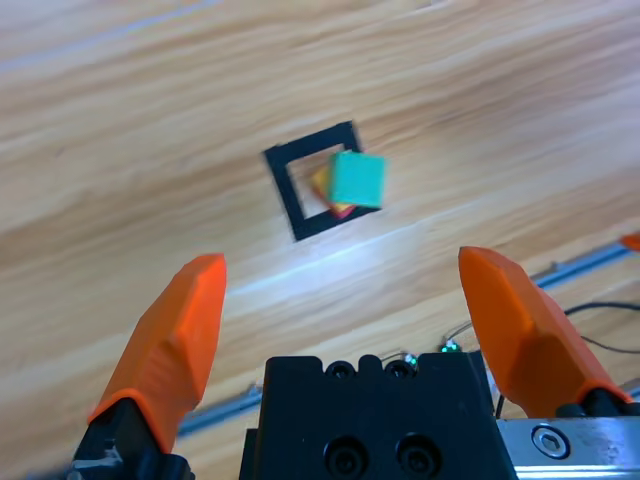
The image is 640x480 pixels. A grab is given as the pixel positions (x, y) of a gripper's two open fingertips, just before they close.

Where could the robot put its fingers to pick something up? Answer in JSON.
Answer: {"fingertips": [[313, 177], [387, 183]]}

